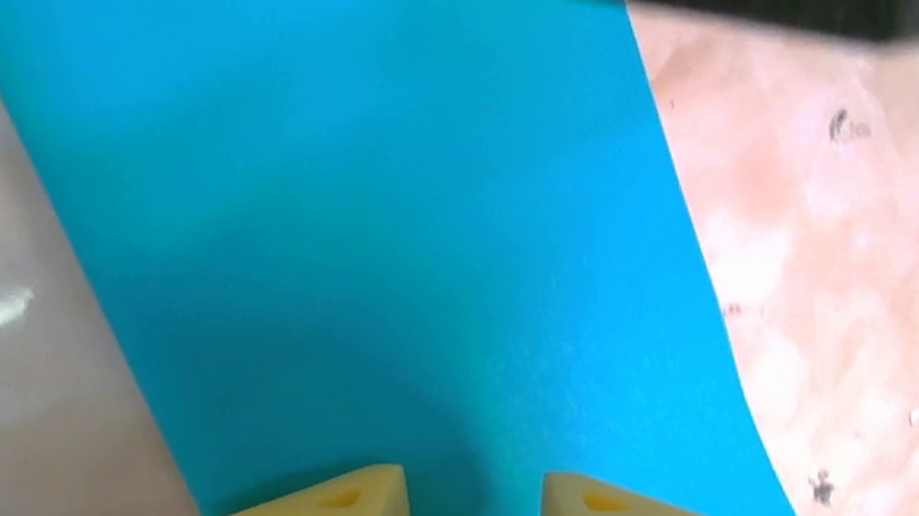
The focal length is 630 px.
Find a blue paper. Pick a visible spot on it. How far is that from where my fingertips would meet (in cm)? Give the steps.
Where the fingertips would meet: at (473, 500), depth ~ 9.4 cm
Blue paper: at (363, 189), depth ~ 8.9 cm
Forward = object depth - fingertip depth = 8.9 - 9.4 = -0.5 cm
Right of the fingertips ~ -1.6 cm
Down from the fingertips ~ -4.6 cm
Straight-line distance = sqrt(forward**2 + right**2 + down**2) = sqrt((-0.5)**2 + (-1.6)**2 + (-4.6)**2) = 4.9 cm
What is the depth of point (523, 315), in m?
0.10
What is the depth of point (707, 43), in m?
0.12
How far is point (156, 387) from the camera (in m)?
0.08
